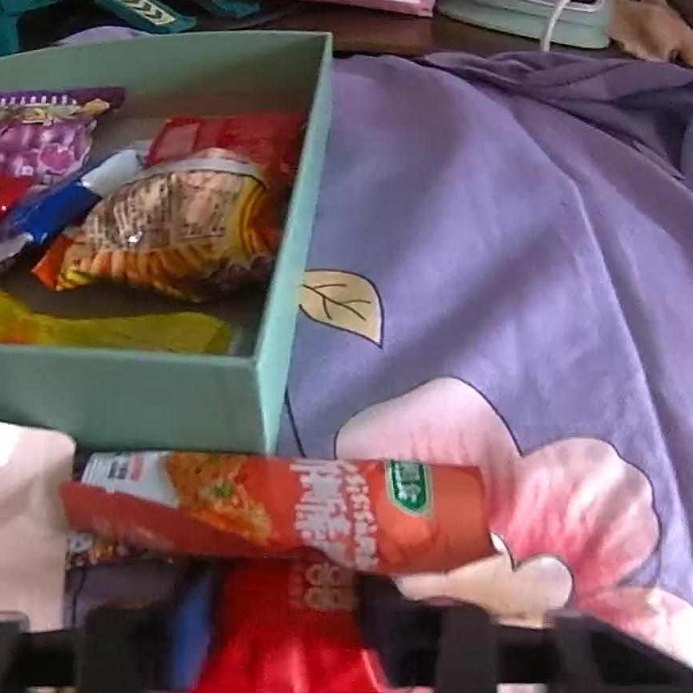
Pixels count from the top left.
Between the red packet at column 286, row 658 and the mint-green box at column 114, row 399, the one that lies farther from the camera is the mint-green box.
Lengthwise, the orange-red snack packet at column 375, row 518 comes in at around 0.122 m.
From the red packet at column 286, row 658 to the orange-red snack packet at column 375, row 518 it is 0.048 m.
